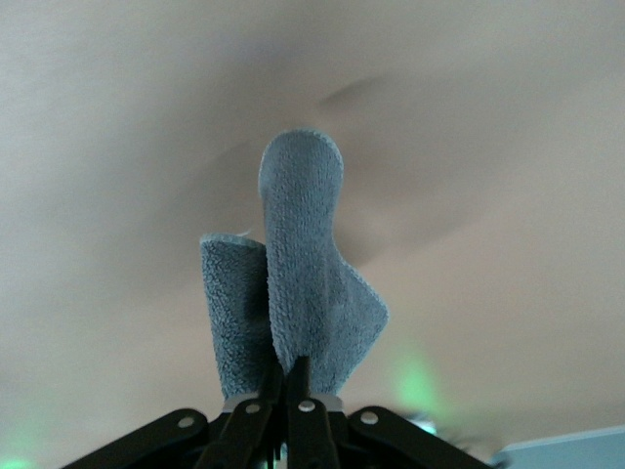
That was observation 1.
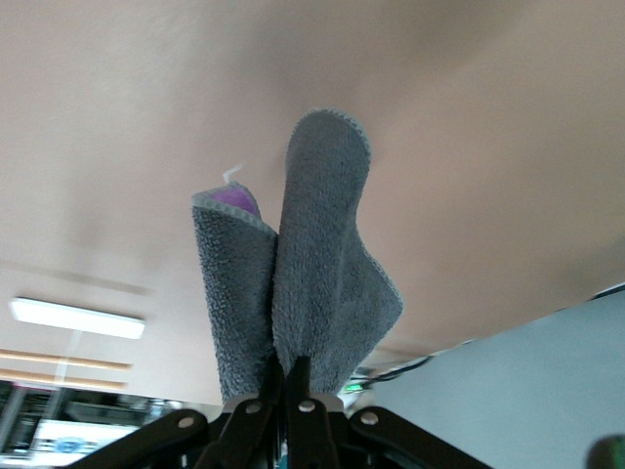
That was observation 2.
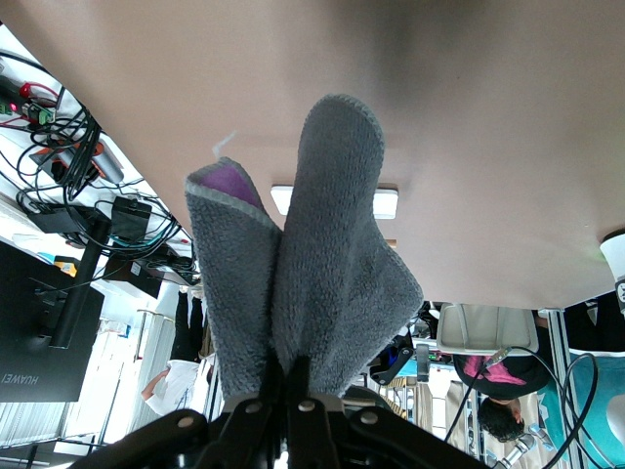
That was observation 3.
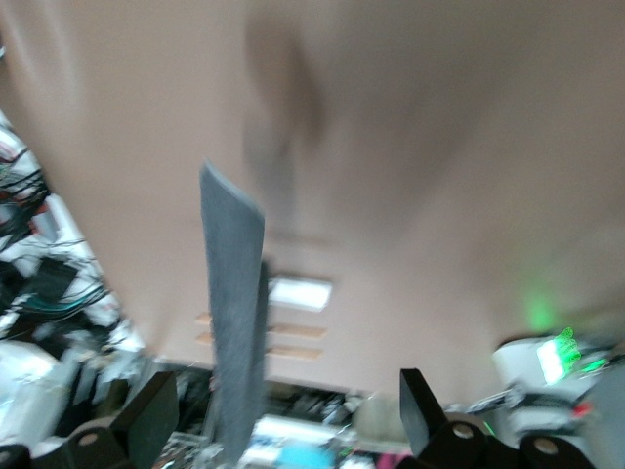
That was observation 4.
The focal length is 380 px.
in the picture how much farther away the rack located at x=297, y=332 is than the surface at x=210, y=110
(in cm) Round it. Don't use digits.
forty-five centimetres
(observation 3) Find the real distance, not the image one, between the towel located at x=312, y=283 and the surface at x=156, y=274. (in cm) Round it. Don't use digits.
ninety-eight centimetres
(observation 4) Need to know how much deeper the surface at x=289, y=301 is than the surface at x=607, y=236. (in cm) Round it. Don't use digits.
twenty-four centimetres
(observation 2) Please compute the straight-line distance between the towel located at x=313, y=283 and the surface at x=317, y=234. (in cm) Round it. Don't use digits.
two centimetres
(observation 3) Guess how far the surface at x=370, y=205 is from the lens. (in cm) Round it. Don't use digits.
nineteen centimetres
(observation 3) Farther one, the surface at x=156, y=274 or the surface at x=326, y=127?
the surface at x=156, y=274
